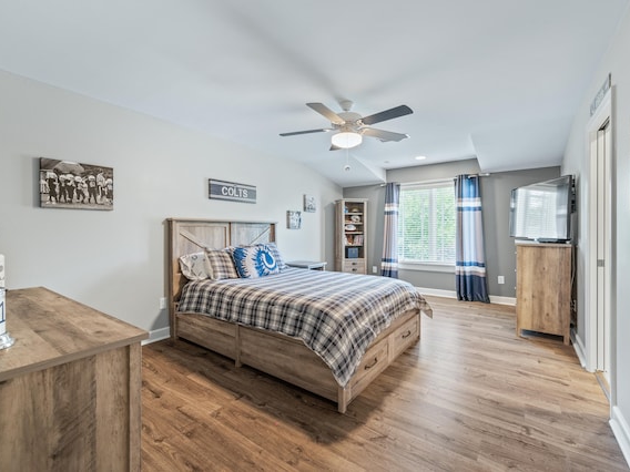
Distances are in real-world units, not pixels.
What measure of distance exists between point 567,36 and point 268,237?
3779 millimetres

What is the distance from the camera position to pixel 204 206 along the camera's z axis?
3712 mm

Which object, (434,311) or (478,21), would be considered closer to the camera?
(478,21)

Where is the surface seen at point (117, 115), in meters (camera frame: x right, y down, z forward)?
(-1.96, -1.19, 2.91)

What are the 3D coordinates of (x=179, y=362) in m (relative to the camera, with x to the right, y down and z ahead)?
(-1.26, 1.17, 2.73)

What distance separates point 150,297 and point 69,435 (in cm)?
263

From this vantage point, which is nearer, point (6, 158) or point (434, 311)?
point (6, 158)

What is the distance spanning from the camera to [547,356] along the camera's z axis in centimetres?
286

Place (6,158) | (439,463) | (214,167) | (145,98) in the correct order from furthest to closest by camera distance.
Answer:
(214,167) > (145,98) > (6,158) > (439,463)

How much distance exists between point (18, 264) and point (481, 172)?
586cm

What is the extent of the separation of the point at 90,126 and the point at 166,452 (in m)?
2.77

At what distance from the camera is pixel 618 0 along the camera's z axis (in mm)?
1634

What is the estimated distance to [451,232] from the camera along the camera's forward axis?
17.4 ft

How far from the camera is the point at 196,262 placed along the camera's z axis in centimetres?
340

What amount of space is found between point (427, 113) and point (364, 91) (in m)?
0.90

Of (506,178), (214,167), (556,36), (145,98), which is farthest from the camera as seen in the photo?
(506,178)

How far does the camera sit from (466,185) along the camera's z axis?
4977 mm

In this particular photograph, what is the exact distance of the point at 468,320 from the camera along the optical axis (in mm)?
3942

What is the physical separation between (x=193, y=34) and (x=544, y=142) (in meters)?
4.11

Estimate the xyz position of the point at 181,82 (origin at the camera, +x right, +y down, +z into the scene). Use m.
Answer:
(-1.13, -1.30, 2.49)

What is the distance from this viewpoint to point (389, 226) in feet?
18.8

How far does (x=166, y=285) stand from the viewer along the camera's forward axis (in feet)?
10.9

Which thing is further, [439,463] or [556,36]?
[556,36]
